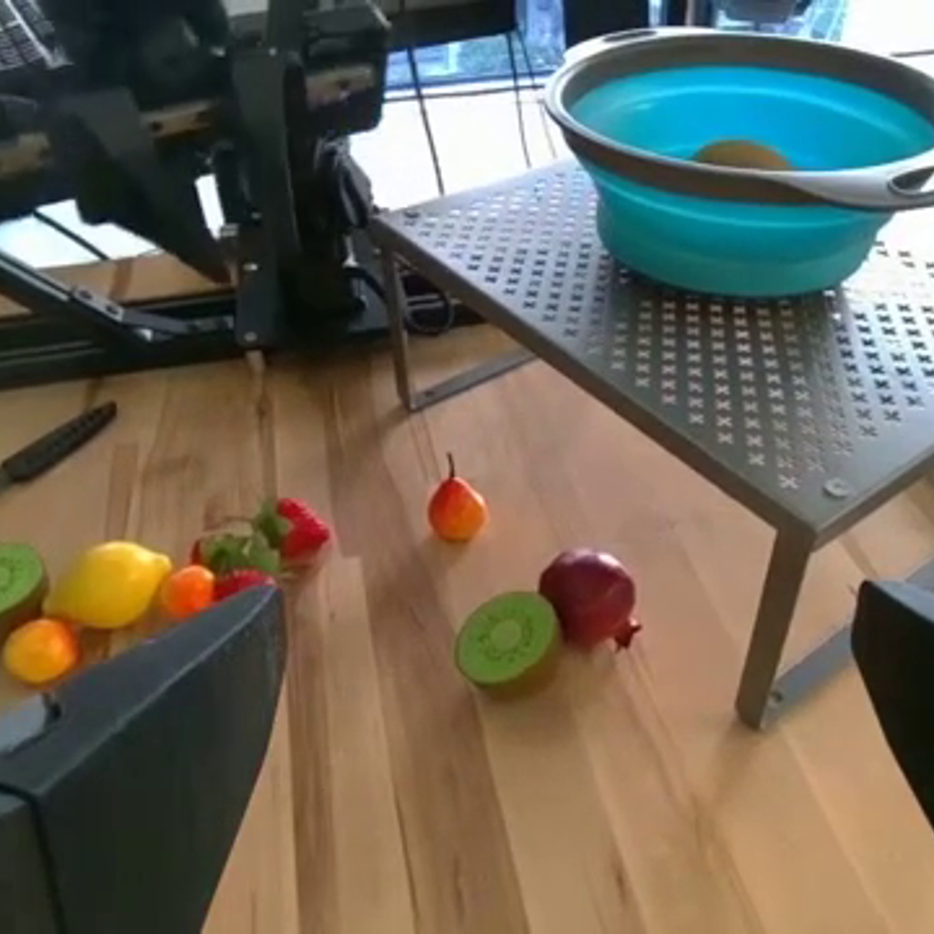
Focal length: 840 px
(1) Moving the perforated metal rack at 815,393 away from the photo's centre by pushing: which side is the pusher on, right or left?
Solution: left
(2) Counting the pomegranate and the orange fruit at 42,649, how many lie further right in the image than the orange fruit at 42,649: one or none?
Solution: one
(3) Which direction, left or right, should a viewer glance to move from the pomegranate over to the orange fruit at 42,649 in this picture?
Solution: left
